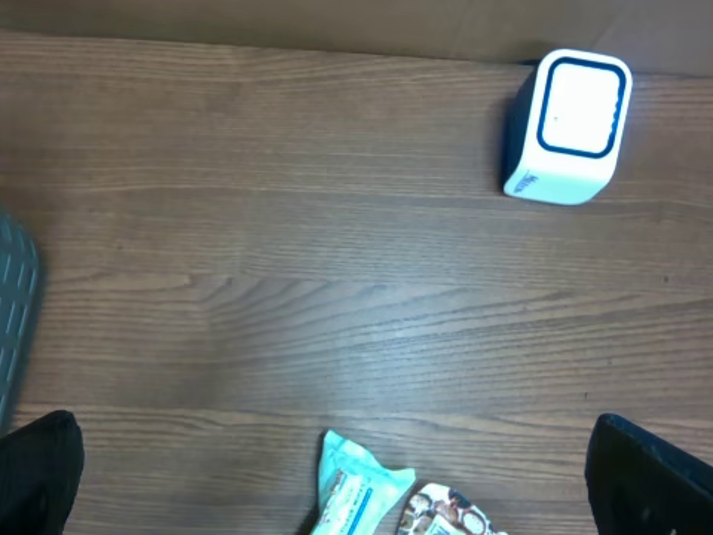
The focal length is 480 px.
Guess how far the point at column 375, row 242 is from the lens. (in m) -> 0.481m.
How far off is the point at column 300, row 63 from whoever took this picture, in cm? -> 51.7cm.
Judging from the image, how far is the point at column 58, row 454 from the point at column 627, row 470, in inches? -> 3.9in.
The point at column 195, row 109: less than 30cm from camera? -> No.
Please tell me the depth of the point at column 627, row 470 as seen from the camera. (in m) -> 0.080m.
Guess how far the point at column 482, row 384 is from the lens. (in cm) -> 46.1cm.
